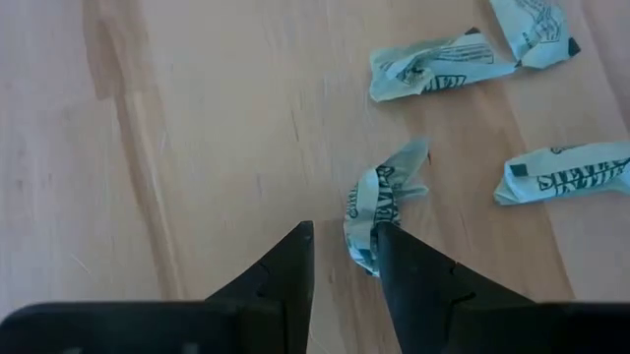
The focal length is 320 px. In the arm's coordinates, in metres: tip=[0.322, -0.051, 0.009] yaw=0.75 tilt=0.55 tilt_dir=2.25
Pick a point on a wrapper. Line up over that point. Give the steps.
Wrapper: at (359, 245)
Where the gripper would land: (346, 236)
Offset right in the image ≈ 0.004 m
Offset up in the image ≈ -0.003 m
Image right, in the arm's axes = (cos(yaw), sin(yaw)) = (cos(0.75), sin(0.75)) = (0.732, 0.682)
Image up, in the arm's axes = (-sin(yaw), cos(yaw)) = (-0.682, 0.732)
Move = offset right · image right + offset up · image up = 0.004 · (0.732, 0.682) + (-0.003) · (-0.682, 0.732) = (0.005, 0.001) m
New position = tip + move = (0.322, -0.051) + (0.005, 0.001) = (0.327, -0.050) m
Length of the move = √(0.005² + 0.001²) = 0.005 m
Lined up to begin with (within 0.02 m)? 0.005 < 0.02, so yes
